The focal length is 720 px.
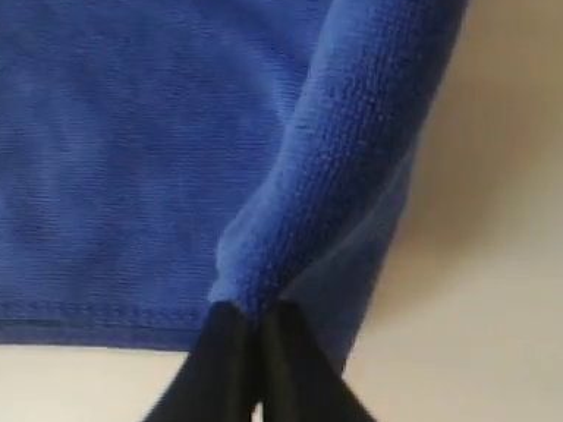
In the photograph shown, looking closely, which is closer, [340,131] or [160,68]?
[340,131]

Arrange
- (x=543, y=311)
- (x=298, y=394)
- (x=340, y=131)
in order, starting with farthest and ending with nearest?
(x=543, y=311), (x=340, y=131), (x=298, y=394)

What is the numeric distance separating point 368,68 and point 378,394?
0.357 ft

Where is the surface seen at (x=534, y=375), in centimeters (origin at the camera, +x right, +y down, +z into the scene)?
(6.5, 4.2, 19.4)

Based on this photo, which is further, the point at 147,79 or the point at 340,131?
the point at 147,79

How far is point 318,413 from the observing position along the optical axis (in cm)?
8.4

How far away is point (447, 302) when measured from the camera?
19.9cm

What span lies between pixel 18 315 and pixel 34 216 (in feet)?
0.10

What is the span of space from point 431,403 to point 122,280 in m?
0.09

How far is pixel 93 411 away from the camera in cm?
22.5

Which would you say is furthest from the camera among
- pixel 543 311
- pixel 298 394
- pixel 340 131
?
pixel 543 311

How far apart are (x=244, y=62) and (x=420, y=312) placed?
8.7cm

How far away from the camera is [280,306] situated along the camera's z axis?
113mm

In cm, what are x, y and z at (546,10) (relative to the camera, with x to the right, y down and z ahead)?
(6.9, -5.3, 19.1)

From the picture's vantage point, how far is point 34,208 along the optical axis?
0.22 metres

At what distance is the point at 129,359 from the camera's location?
0.727 ft

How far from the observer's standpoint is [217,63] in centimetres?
21.4

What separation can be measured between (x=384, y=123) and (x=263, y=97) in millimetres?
88

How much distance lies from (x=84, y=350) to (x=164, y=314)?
0.04m

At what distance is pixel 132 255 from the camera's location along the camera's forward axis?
8.38 inches

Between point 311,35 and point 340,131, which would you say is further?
point 311,35

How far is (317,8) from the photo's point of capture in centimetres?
20.7

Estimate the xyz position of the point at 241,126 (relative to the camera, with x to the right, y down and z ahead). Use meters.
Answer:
(-0.012, -0.025, 0.210)
